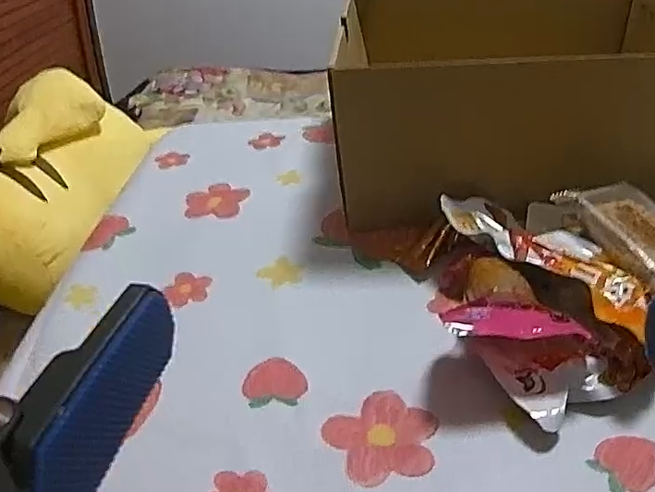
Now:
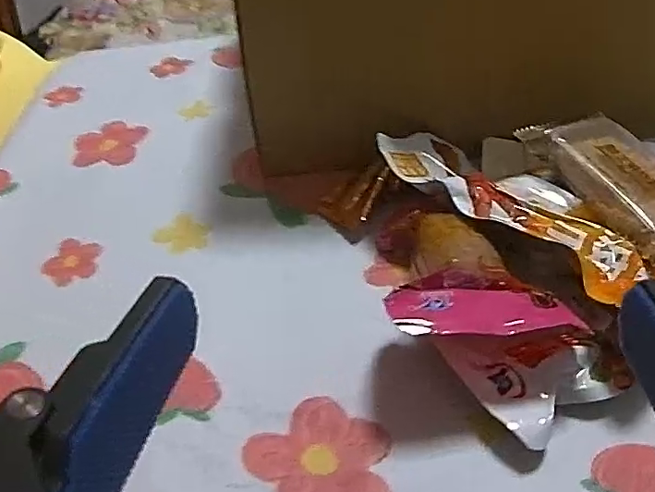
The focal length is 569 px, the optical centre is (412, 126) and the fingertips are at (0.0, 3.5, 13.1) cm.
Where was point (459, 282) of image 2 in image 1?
[497, 303]
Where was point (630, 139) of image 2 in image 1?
[646, 201]
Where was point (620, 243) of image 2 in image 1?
[627, 280]
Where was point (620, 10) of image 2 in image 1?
[638, 97]
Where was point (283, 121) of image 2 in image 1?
[366, 188]
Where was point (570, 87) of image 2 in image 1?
[602, 159]
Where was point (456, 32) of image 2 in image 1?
[505, 117]
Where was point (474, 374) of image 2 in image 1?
[506, 375]
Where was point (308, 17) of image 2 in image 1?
[389, 107]
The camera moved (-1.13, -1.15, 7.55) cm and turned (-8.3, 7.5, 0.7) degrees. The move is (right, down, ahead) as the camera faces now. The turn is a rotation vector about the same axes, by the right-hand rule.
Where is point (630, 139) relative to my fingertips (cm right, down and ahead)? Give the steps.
Match in image 1: (646, 201)
Lens distortion: too large to triangulate
Depth ≈ 28.4 cm
Right of the camera ≈ 11.5 cm
Down from the camera ≈ 0.7 cm
Offset = (right, down, depth) − fingertips = (11.5, 0.7, 28.4) − (0.0, 3.5, 13.1) = (11.5, -2.8, 15.3) cm
Between the fingers? no
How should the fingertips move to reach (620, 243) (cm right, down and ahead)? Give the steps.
Match in image 1: (627, 280)
Lens distortion: too large to triangulate
Depth ≈ 23.1 cm
Right of the camera ≈ 9.0 cm
Down from the camera ≈ 5.1 cm
Offset = (right, down, depth) − fingertips = (9.0, 5.1, 23.1) − (0.0, 3.5, 13.1) = (9.0, 1.6, 10.0) cm
Between the fingers? no
